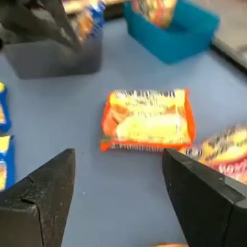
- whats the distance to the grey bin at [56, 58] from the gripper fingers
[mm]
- 345 millimeters in a straight line.
